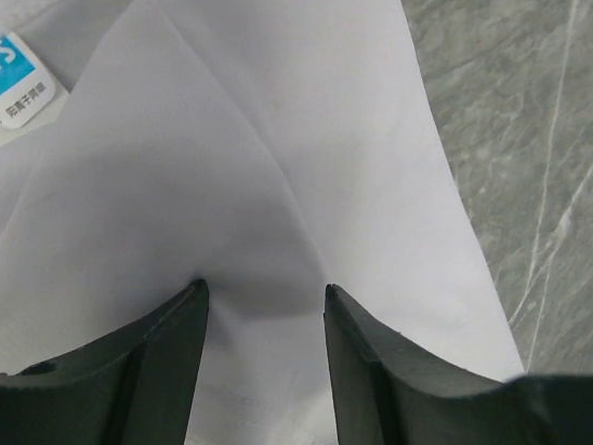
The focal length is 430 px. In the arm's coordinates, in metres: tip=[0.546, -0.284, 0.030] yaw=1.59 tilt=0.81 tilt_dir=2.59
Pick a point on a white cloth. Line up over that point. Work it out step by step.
White cloth: pixel (241, 142)
Where the gripper would land: (251, 284)
Offset right in the picture ~ -0.004 m
Offset up in the picture ~ 0.051 m
Picture right, in the arm's axes = (cos(yaw), sin(yaw)) = (cos(1.59), sin(1.59)) = (-0.019, 1.000)
Picture up, in the arm's axes = (-sin(yaw), cos(yaw)) = (-1.000, -0.019)
Move = offset right * picture right + offset up * picture up = -0.004 * (-0.019, 1.000) + 0.051 * (-1.000, -0.019) = (-0.051, -0.005) m
Target = tip + move = (0.546, -0.284) + (-0.051, -0.005) = (0.495, -0.289) m
Length of the move = sqrt((-0.051)**2 + (-0.005)**2) = 0.051 m
Already lined up (within 0.02 m)? 0.051 >= 0.02, so no
